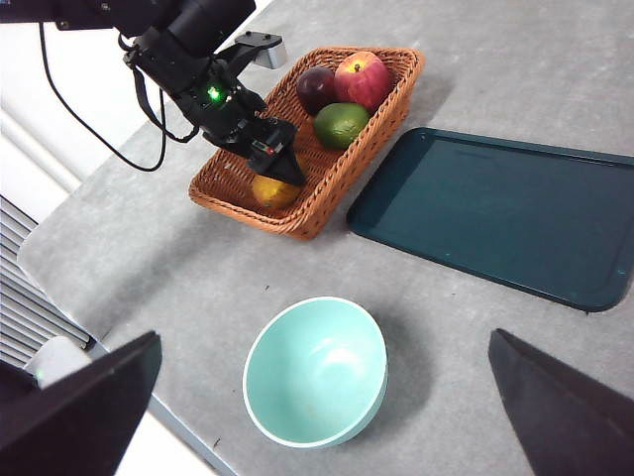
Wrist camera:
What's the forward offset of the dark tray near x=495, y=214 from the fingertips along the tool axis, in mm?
about 306 mm
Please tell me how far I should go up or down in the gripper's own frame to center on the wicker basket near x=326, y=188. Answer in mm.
down 47 mm
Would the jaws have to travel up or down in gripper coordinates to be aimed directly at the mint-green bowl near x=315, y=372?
down
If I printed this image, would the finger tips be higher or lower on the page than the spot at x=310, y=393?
higher
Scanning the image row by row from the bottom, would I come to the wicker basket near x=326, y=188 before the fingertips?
no
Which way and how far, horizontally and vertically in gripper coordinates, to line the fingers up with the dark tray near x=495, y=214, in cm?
right 16.4 cm / down 6.4 cm
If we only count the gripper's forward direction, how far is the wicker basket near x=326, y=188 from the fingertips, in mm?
about 338 mm
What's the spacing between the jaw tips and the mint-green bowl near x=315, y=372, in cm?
about 30.0 cm
